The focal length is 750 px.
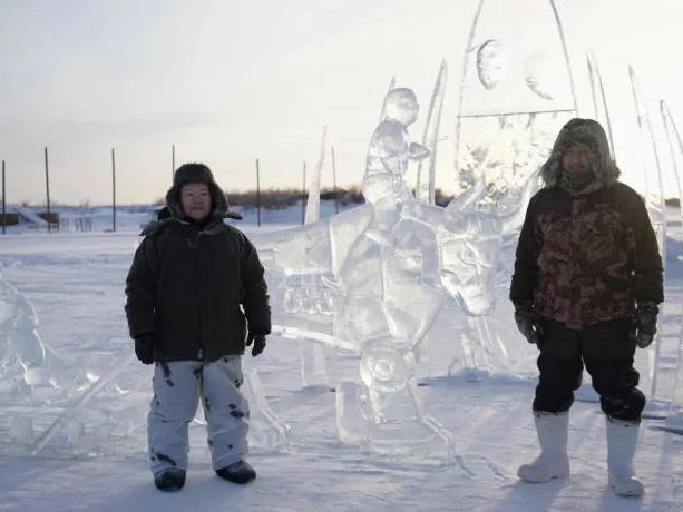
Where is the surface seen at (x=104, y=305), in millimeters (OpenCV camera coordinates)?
(-3230, 675, 10155)

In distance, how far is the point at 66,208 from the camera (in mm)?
66311

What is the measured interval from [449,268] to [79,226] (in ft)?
138

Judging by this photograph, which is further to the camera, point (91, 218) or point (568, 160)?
point (91, 218)

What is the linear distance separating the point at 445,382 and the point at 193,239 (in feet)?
9.75

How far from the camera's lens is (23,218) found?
43342 mm

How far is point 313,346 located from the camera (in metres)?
5.55

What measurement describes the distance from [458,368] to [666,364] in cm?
182

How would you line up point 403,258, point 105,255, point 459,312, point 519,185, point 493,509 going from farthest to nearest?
point 105,255 → point 459,312 → point 519,185 → point 403,258 → point 493,509

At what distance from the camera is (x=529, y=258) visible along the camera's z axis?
335 centimetres

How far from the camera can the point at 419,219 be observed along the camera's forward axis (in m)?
3.98

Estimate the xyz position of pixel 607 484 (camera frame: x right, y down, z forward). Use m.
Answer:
(1.15, 0.99, 3.24)

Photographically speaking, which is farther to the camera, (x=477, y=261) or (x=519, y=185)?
(x=519, y=185)

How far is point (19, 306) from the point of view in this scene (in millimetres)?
4638

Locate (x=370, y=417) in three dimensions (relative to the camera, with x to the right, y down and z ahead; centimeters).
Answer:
(15, 84, 390)

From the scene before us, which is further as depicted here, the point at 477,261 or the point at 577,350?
the point at 477,261

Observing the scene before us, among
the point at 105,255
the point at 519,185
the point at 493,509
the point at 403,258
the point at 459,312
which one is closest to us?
the point at 493,509

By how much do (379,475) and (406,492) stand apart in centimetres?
25

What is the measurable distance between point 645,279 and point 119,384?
11.7 ft

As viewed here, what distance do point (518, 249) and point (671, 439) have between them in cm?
157

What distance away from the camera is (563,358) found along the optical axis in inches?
127

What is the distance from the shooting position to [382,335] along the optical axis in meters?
3.97

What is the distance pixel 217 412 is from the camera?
335cm
